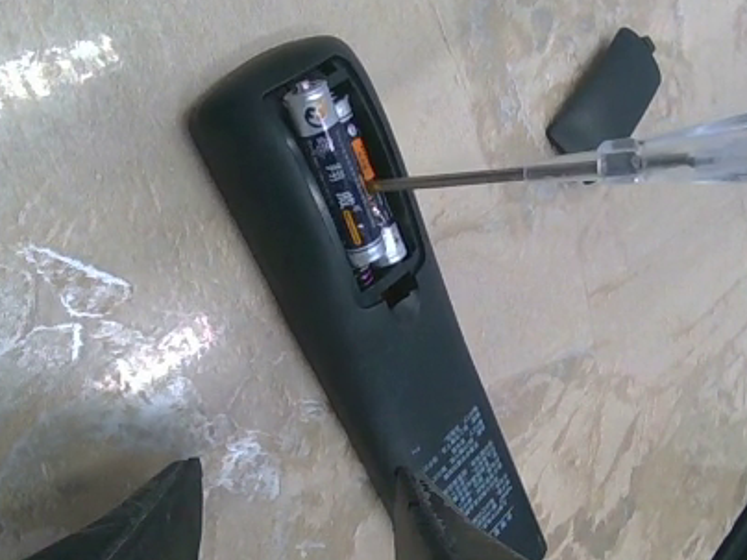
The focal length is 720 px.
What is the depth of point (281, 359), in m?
0.19
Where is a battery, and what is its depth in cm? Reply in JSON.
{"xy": [317, 126], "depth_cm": 16.6}
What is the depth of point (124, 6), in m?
0.16
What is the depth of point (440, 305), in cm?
20.2
